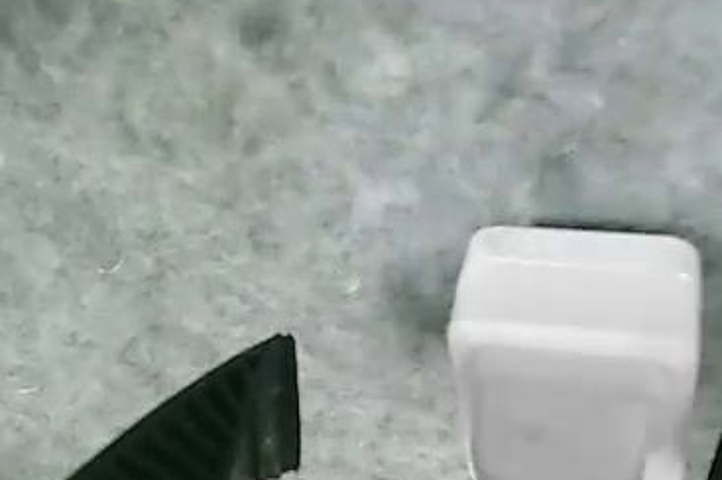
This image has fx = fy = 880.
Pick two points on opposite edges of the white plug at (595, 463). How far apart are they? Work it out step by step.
True span ≈ 2.8 cm
Opposite edges: (470, 459), (682, 467)
Apparent span = √((682 - 470)² + (467 - 459)²) = 212 px
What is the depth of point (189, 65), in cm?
11.6
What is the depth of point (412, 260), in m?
0.13
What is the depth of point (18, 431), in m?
0.19
